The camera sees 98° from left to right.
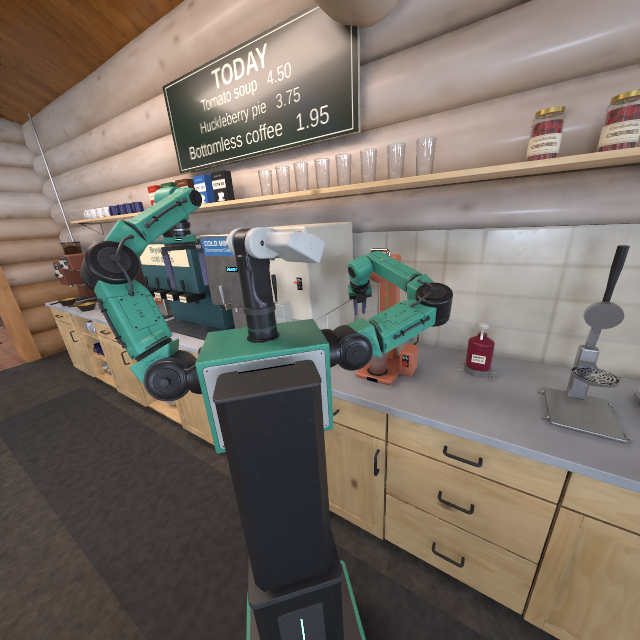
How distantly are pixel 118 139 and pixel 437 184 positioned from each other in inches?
111.40

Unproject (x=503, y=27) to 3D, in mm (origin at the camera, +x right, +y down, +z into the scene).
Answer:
(682, -1087, 1034)

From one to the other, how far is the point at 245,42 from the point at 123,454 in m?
2.818

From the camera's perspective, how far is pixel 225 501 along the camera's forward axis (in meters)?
1.692

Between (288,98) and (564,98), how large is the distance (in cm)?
123.2

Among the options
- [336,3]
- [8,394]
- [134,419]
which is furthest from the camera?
[8,394]

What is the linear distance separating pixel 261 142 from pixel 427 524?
215.0 centimetres

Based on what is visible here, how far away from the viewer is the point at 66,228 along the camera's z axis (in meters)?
3.846

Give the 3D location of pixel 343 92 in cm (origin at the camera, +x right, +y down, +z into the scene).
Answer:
(11.4, -110.4, 135.0)

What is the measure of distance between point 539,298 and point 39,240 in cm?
544.6

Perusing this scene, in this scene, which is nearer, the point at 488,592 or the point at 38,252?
the point at 488,592

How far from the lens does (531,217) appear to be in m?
1.152

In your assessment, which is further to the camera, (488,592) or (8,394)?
(8,394)

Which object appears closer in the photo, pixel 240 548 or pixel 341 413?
pixel 341 413

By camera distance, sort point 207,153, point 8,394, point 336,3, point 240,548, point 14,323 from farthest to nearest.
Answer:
point 14,323 → point 8,394 → point 207,153 → point 240,548 → point 336,3

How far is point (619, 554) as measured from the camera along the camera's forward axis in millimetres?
819

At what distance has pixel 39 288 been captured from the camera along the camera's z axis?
12.415 feet

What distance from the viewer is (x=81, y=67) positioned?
2.374 metres

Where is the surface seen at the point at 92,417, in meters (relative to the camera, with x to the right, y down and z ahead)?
(-2.081, 0.892, 2.545)

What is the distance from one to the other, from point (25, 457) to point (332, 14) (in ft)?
11.268

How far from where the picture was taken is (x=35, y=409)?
271.7 cm

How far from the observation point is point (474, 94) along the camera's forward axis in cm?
114.9

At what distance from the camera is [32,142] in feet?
11.222
